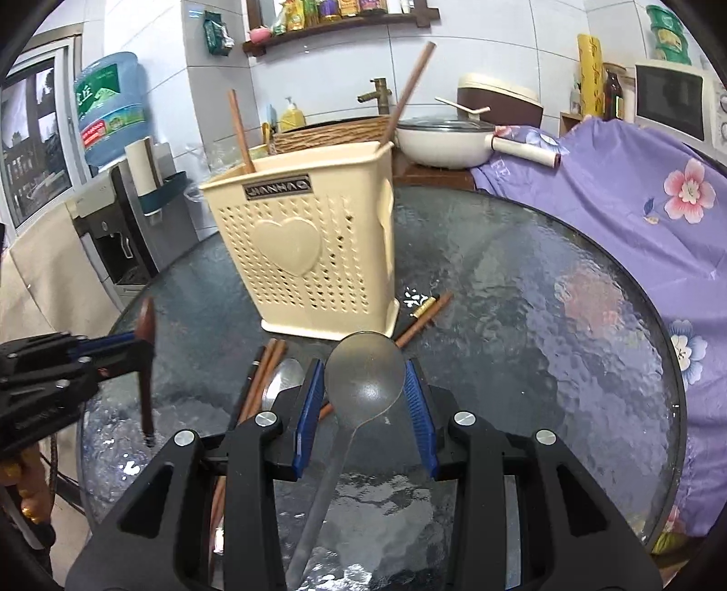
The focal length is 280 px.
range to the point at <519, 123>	669 millimetres
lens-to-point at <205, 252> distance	458 millimetres
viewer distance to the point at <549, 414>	161 millimetres
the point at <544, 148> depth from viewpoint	494 millimetres
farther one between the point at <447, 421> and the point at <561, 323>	the point at <561, 323>
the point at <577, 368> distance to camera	184 millimetres
